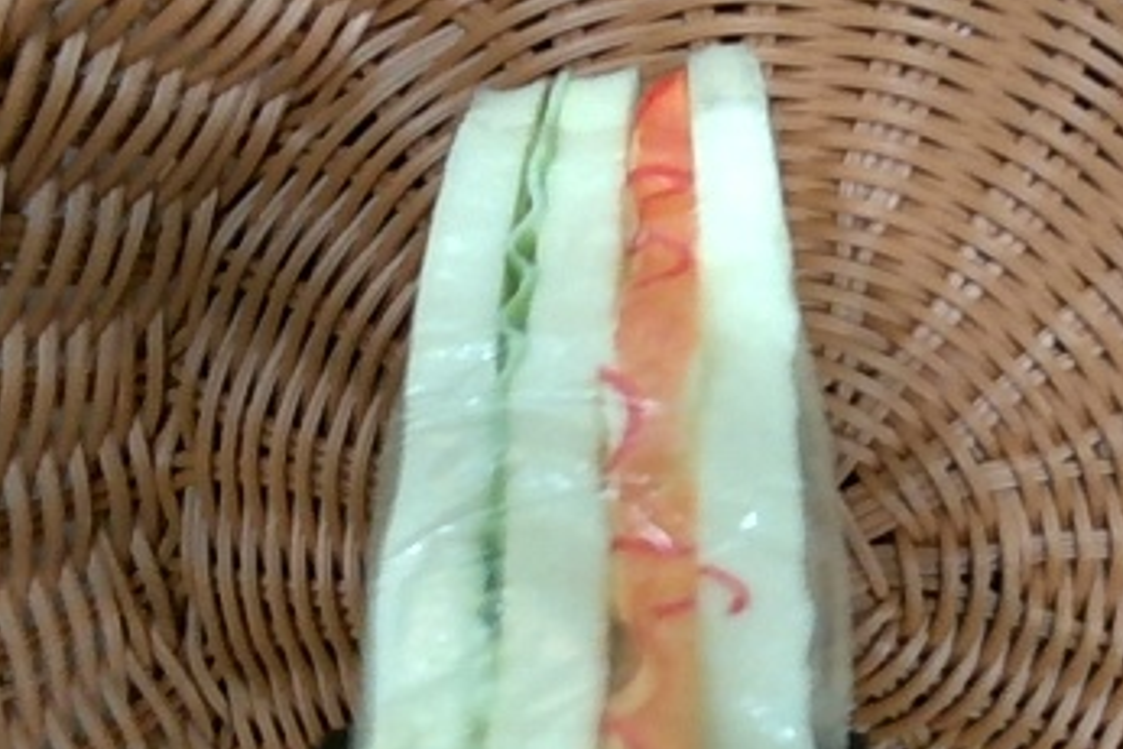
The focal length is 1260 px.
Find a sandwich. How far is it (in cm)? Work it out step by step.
Pixel: (605, 663)
Edges: (370, 583), (846, 622)
Size in the image = √((846 − 370)² + (622 − 583)²) = 478 px
Real size ≈ 5.6 cm
Distance from the camera = focal length × real size ÷ size in the image = 1260 × 5.6 ÷ 478 = 14.8 cm
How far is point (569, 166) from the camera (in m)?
0.176
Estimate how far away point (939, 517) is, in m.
0.218
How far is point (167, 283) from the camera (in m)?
0.214
